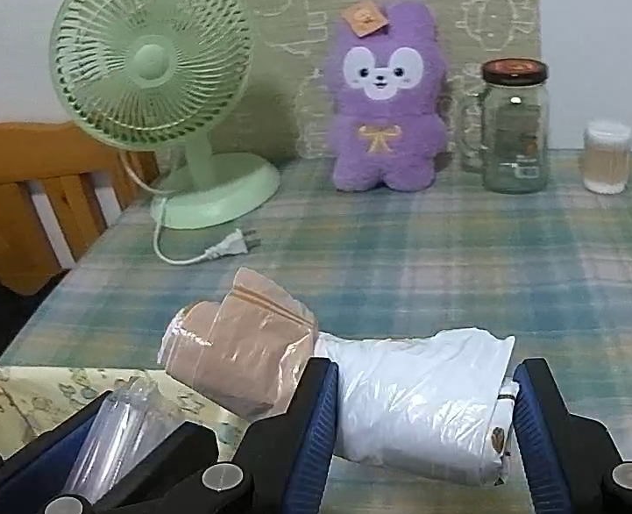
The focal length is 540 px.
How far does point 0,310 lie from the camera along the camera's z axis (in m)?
0.87

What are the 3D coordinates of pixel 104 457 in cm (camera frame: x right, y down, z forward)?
(-5.5, 5.0, 12.3)

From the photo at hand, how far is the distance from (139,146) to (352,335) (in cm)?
30.6

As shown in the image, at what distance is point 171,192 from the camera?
657mm

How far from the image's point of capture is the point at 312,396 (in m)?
0.11

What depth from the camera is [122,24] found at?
0.47 meters

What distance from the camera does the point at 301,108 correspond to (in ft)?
2.32

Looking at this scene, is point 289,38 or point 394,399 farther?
point 289,38

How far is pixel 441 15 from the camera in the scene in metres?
0.59

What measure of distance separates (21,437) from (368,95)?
0.48 meters

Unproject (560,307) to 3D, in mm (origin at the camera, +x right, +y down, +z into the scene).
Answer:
(198, 43, 409)

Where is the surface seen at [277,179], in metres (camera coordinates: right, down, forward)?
(-0.051, -0.098, 0.689)

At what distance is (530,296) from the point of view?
43.0 centimetres

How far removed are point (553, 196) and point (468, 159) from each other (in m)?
0.14

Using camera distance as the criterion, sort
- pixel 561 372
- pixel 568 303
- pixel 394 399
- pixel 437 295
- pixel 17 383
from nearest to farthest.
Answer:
pixel 394 399, pixel 17 383, pixel 561 372, pixel 568 303, pixel 437 295

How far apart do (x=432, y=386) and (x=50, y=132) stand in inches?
33.20

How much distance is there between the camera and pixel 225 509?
7.7cm

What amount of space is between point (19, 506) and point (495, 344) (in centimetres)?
12.1

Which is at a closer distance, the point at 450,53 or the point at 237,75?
the point at 237,75

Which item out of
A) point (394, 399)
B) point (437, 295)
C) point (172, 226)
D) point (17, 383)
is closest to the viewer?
point (394, 399)

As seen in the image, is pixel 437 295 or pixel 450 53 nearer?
pixel 437 295

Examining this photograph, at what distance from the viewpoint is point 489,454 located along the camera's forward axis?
0.324 ft

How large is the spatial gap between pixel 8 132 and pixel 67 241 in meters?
0.23
